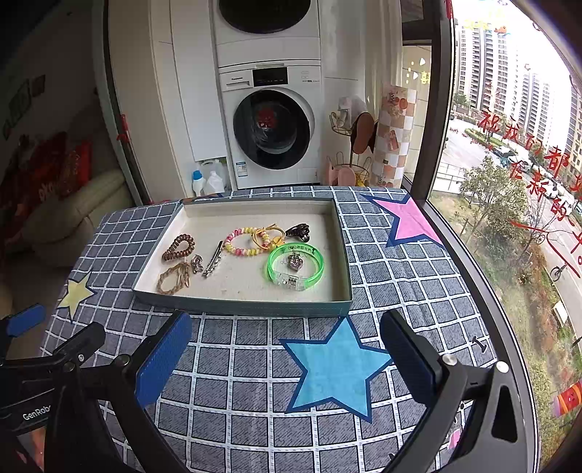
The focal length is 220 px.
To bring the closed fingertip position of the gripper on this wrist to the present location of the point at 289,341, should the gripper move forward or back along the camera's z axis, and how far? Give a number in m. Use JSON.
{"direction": "forward", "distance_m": 0.110}

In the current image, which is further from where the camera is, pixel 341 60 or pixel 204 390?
pixel 341 60

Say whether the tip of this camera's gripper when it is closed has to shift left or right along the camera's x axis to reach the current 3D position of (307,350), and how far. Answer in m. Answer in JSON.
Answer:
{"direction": "right", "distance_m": 0.024}

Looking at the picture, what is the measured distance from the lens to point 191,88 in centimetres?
100.7

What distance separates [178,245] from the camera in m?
0.362

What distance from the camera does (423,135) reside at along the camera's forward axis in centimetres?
87.8

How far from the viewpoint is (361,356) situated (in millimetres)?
219

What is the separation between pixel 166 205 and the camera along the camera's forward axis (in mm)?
460

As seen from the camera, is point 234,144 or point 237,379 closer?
point 237,379

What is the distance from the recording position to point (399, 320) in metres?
0.086

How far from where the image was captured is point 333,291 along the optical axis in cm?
28.1

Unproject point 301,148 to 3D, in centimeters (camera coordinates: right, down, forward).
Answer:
(8.8, -54.2, 112.9)

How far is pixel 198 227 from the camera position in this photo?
1.290 feet

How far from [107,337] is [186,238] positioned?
0.209m

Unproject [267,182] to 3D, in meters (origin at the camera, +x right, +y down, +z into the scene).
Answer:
(-0.117, -0.460, 1.503)

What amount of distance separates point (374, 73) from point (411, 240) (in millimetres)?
1191

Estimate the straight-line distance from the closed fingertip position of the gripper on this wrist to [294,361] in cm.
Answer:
12.7

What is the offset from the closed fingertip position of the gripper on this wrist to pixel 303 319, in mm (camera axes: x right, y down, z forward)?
(22, 48, 131)

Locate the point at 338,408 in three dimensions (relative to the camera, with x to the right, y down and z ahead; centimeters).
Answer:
(5.4, 16.2, 17.9)

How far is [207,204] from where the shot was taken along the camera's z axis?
15.81 inches

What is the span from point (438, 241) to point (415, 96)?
2.601 feet

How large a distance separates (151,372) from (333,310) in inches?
8.37

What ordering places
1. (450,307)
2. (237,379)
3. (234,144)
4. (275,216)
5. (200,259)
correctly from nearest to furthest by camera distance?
(237,379) → (450,307) → (200,259) → (275,216) → (234,144)

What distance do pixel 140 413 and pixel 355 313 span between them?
0.256 m

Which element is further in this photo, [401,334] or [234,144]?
[234,144]

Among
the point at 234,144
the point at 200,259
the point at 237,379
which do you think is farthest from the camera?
the point at 234,144

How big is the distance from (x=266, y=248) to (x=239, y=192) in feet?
0.663
